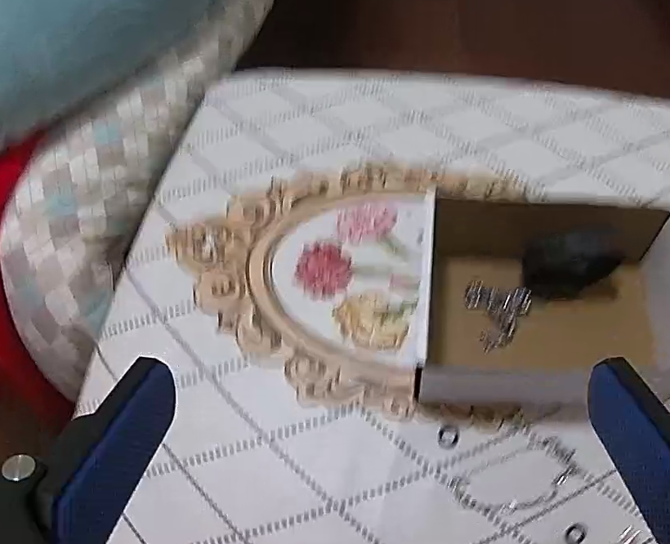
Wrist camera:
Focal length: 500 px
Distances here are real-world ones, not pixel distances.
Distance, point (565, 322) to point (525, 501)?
13.0 centimetres
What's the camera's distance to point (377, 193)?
40.6 centimetres
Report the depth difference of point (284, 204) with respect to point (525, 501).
13.8 centimetres
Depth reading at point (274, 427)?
31.7 centimetres
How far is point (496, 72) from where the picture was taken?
113.7 centimetres
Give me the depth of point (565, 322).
32.7 centimetres
